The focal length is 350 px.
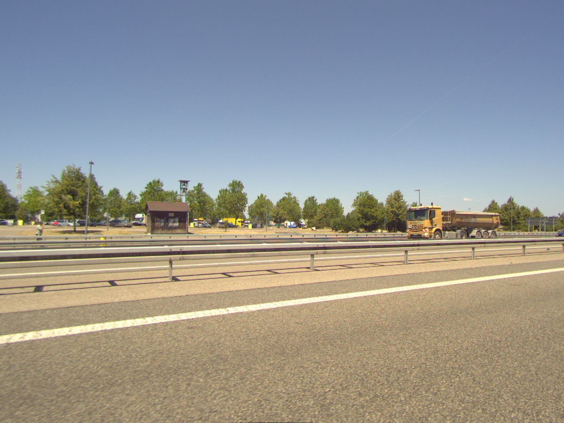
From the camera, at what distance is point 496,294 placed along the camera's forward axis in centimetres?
716

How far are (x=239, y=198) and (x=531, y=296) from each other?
220 ft

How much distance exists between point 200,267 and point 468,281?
7111 mm

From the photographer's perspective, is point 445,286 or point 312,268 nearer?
point 445,286

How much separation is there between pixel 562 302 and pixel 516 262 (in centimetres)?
653

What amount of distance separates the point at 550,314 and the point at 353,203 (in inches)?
2605

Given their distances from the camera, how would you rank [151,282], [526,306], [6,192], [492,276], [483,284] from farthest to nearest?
[6,192]
[492,276]
[483,284]
[151,282]
[526,306]

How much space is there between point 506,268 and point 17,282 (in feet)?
42.5

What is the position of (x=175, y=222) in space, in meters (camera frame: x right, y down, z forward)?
(-12.86, 1.32, 41.50)

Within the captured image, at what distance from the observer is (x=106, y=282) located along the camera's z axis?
24.2 ft

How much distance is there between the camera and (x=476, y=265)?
36.2 ft

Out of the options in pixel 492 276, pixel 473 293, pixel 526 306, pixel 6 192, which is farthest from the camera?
pixel 6 192

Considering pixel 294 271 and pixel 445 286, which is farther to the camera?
pixel 294 271

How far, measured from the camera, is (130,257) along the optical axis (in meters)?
7.13

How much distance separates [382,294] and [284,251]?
303 cm

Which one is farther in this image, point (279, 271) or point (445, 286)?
point (279, 271)

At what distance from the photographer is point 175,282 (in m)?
7.63

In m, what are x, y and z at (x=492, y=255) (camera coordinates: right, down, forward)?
(8.99, 1.79, 14.97)

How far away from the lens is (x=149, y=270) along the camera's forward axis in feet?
30.9

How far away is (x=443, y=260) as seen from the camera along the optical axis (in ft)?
41.2

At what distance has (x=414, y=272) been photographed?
9.40 metres

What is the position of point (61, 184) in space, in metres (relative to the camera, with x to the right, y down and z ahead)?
(-23.19, -2.67, 36.24)

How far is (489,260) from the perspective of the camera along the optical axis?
42.0 feet
